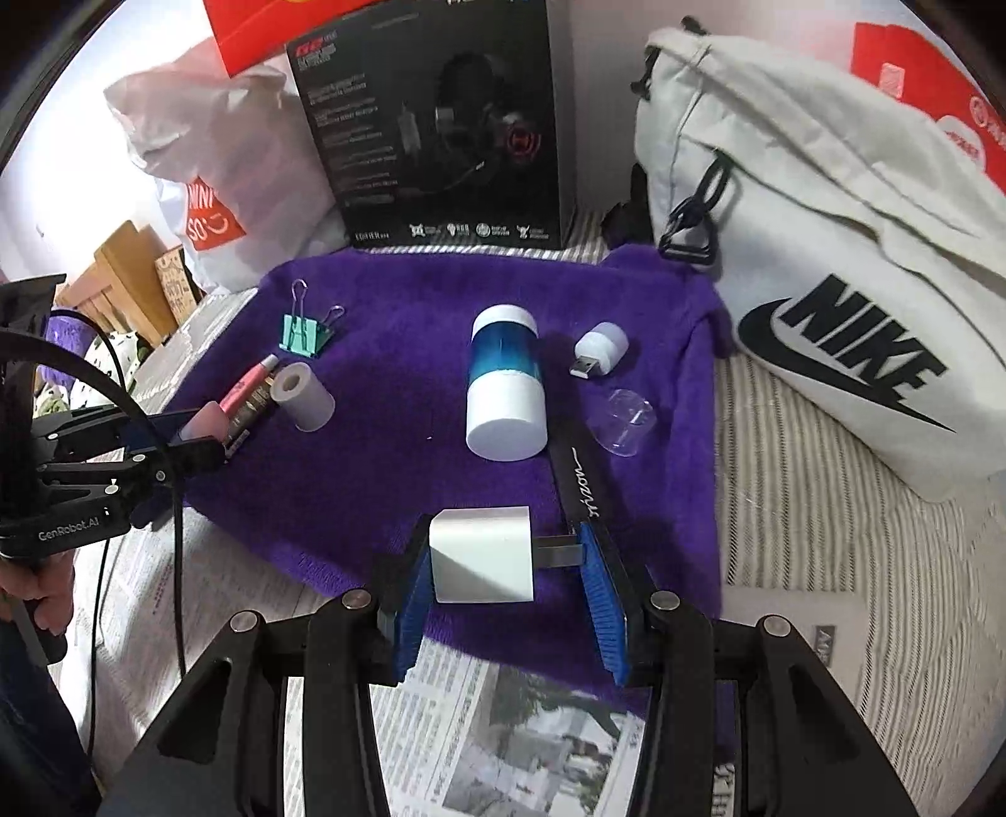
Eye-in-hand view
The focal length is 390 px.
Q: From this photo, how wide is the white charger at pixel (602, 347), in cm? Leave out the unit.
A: 2.3
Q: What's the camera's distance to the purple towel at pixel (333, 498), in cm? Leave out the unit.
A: 18.2
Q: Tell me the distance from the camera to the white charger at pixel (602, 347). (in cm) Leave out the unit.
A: 19.3
